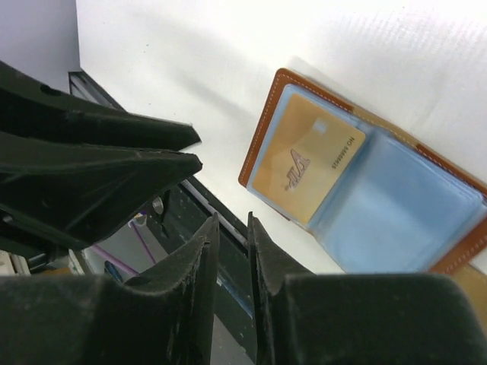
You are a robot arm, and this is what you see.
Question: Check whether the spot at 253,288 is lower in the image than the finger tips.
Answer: yes

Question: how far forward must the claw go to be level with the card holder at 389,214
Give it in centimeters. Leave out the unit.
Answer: 2.0

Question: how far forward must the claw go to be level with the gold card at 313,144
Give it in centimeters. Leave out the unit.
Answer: 6.7

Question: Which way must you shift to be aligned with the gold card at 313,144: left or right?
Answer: right

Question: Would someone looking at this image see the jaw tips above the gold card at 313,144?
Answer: no

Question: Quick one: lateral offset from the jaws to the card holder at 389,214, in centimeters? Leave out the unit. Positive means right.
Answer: 9.4

